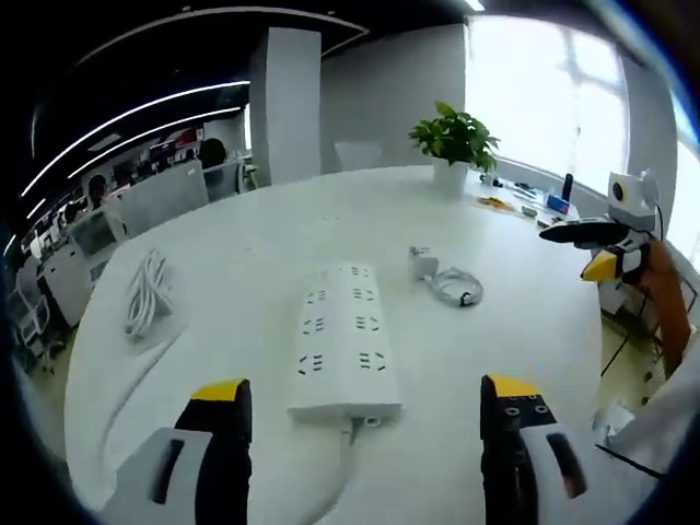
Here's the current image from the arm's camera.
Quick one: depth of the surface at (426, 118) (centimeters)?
202.0 centimeters
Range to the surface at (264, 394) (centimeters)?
18.1 centimeters
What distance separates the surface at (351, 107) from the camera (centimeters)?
262.3 centimeters
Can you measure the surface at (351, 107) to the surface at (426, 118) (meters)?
1.209 meters
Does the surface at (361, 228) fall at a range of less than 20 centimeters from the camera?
No
